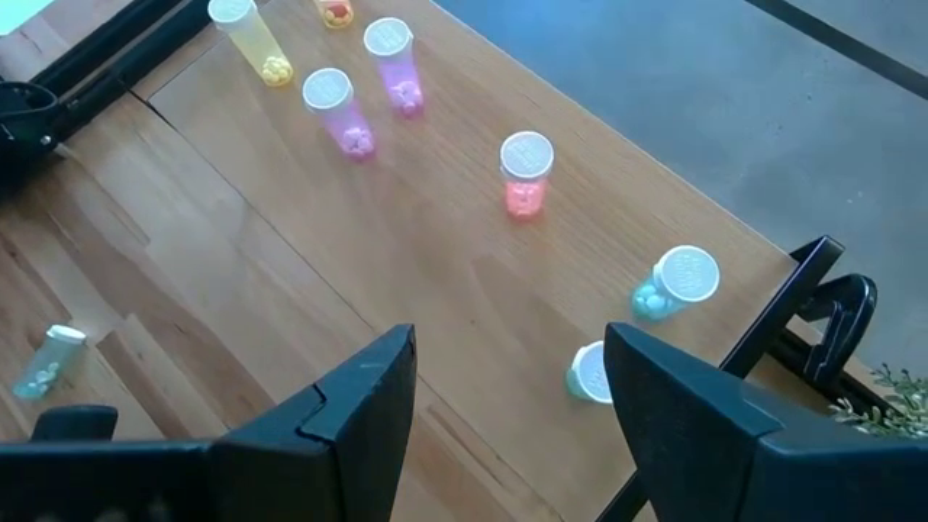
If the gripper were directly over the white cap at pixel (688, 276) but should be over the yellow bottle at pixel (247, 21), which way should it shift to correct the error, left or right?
left

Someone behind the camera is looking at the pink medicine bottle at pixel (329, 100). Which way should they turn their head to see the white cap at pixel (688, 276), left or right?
right

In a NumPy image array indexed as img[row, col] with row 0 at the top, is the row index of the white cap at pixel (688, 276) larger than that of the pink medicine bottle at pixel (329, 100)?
yes

